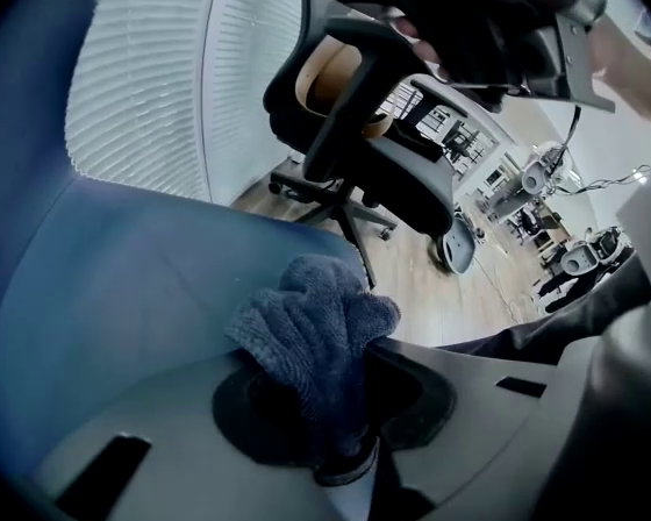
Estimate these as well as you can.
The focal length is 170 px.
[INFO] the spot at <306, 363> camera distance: 7 cm
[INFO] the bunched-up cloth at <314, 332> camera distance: 8 cm
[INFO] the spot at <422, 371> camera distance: 5 cm
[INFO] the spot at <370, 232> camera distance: 82 cm
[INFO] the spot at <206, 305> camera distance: 11 cm
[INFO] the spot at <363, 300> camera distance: 9 cm
